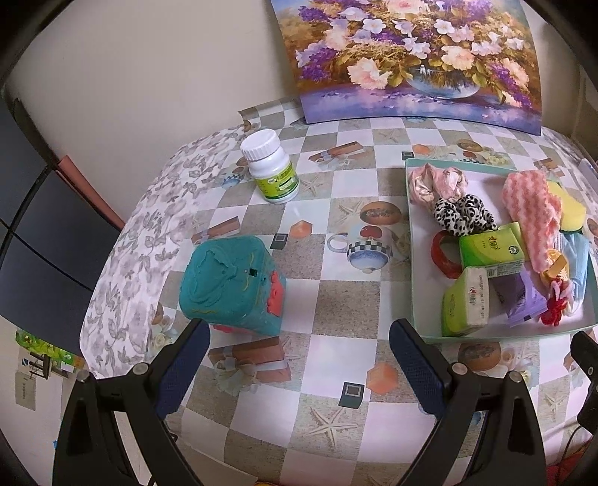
> Is the point at [425, 206] farther from the camera than the point at [339, 110], or is it the other way around?
point at [339, 110]
> What's the z-distance of the point at [425, 110] from the camera? Measure in centimetres. A rough figure will do.
34
> Say which is more distant from the camera: the point at [140, 99] or the point at [283, 164].
point at [140, 99]
